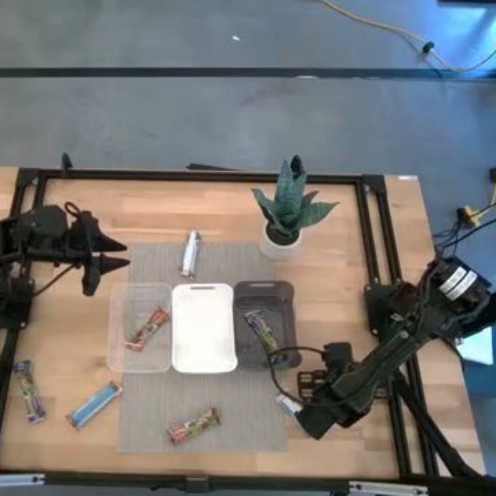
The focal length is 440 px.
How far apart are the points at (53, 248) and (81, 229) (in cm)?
6.5
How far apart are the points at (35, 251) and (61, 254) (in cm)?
4.7
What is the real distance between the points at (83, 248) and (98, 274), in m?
0.060
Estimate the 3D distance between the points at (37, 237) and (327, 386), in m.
0.553
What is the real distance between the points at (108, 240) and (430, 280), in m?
0.584
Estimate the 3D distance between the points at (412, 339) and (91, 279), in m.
0.537
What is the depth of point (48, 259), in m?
0.818
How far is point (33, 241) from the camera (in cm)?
76.1
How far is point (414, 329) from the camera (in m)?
0.657
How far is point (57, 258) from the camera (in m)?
0.821
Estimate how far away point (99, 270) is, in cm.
80.8
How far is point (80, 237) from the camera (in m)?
0.799
